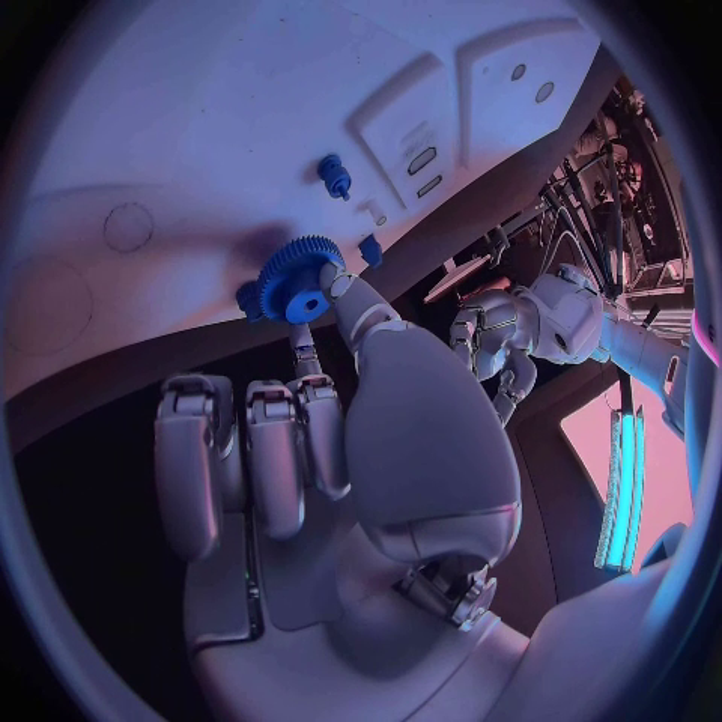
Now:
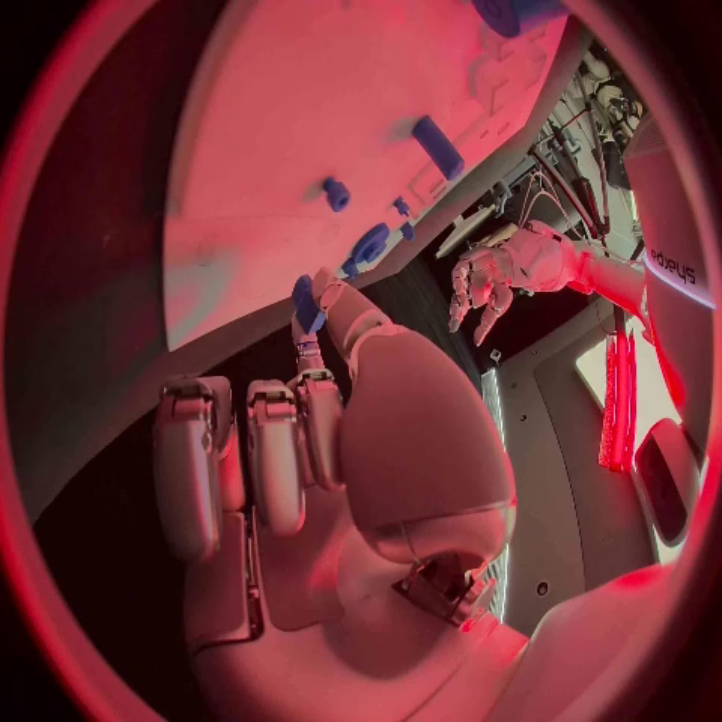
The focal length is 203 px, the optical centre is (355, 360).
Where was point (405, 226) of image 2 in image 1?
[368, 243]
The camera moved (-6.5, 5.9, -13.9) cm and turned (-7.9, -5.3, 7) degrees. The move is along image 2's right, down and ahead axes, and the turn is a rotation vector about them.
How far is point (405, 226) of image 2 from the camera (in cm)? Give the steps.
Same point in image 1: (368, 243)
Lens distortion: too large to triangulate
Estimated depth ≈ 30.9 cm
